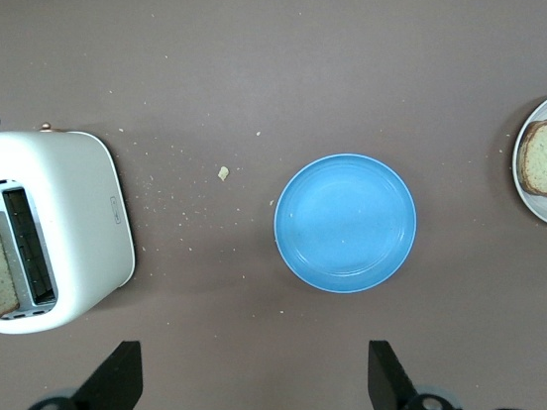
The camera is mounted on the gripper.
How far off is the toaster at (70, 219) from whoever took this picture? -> 420 mm
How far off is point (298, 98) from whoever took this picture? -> 531 mm
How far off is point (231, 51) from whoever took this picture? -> 525 mm
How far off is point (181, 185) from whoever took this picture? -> 557 mm
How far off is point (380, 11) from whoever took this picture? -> 508 mm
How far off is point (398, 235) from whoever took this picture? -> 546 mm
